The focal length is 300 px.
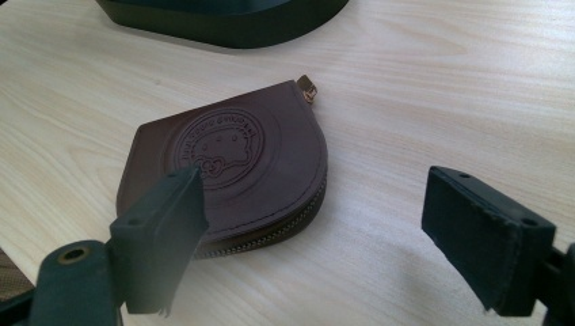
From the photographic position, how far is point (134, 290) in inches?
2.56

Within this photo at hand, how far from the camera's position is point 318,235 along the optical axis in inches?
5.65

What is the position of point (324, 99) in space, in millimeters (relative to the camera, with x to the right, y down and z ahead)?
(24, -40, 187)

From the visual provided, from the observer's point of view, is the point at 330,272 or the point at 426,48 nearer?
the point at 330,272

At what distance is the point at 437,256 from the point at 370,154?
0.059 metres

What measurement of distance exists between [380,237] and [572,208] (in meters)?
0.080

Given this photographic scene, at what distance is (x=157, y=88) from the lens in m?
0.233

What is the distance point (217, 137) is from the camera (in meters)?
0.155

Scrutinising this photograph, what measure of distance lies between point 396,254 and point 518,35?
15.5 cm

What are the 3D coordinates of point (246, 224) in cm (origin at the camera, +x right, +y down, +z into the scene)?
(-1.7, 2.6, 12.6)

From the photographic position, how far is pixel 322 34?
0.721ft

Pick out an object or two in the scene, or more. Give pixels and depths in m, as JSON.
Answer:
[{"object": "pouch", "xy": [231, 169], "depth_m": 0.143}]

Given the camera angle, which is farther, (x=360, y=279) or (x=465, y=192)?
(x=360, y=279)

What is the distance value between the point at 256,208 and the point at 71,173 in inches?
6.27

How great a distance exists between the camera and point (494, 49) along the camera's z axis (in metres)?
0.175

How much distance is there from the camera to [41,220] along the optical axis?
18.9 cm

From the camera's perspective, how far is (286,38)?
0.223 meters

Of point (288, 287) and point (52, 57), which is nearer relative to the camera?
point (288, 287)
